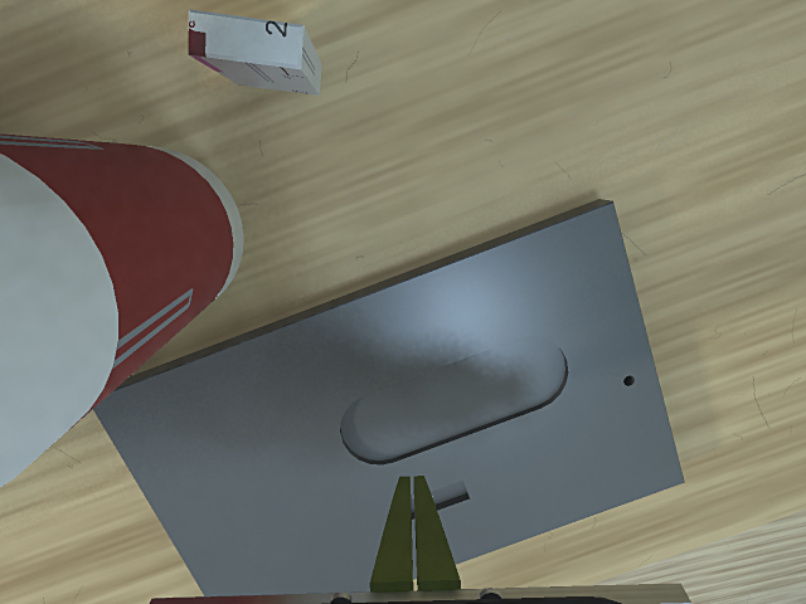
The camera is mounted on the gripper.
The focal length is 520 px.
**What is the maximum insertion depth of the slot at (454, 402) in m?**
0.003

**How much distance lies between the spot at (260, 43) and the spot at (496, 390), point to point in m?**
0.139

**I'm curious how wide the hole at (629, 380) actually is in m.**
0.004

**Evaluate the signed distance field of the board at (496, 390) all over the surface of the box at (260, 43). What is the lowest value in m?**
0.067

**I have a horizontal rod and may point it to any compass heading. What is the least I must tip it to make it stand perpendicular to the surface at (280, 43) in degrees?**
90

